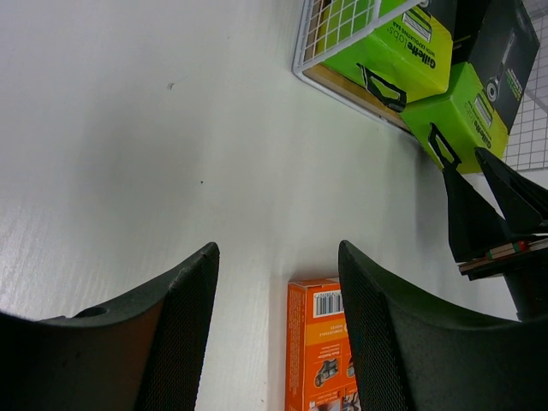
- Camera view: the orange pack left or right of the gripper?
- right
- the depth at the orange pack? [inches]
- ~9.6 inches
